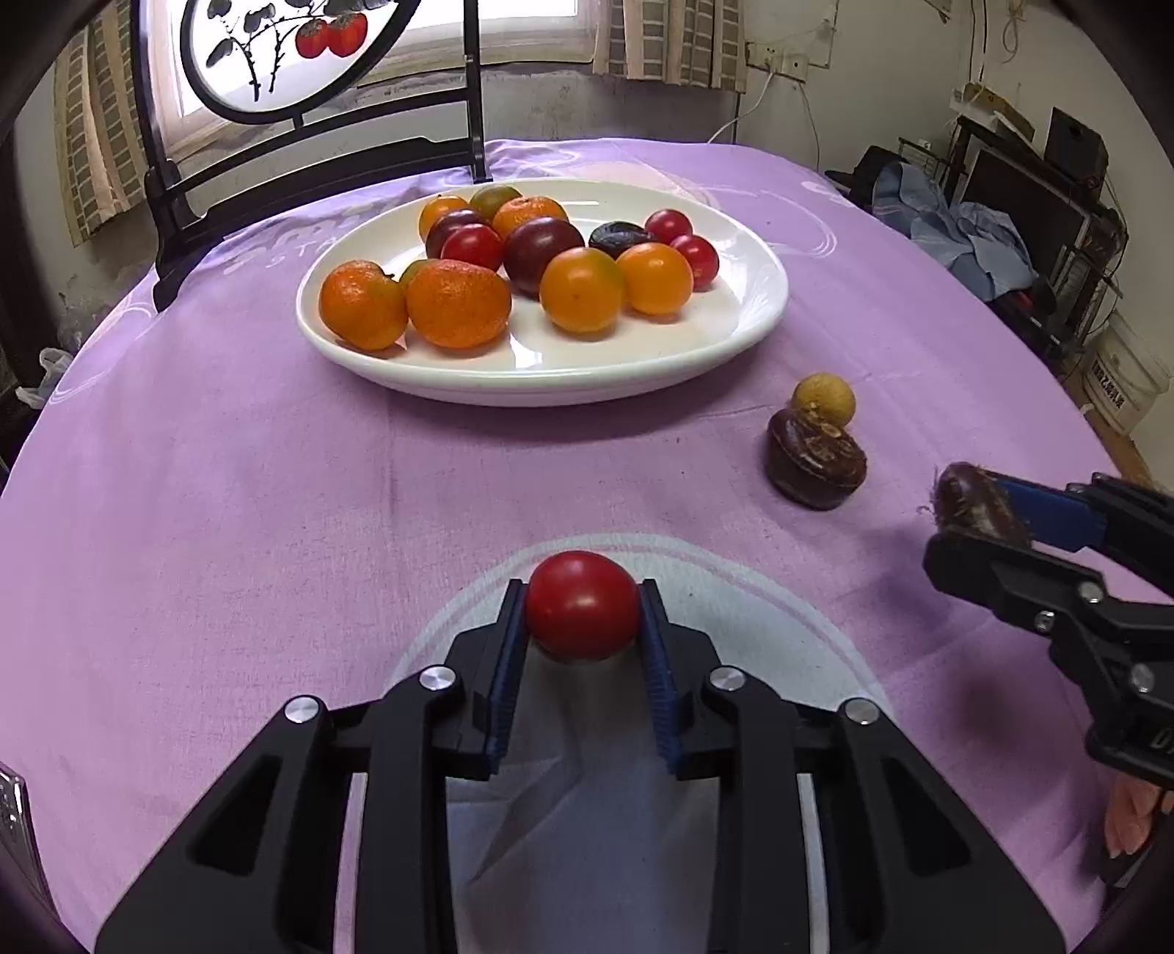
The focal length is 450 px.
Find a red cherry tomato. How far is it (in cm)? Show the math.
Location: (582, 615)
Edge pixels: (526, 608), (639, 602)
Size in the image = √((639 - 526)² + (608 - 602)²) = 113 px
Physical size ≈ 2.9 cm
Distance from the camera = focal length × physical size / size in the image = 450 × 2.9 / 113 = 11.5 cm
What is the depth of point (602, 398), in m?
0.152
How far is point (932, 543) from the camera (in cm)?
9.2
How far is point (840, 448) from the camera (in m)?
0.142
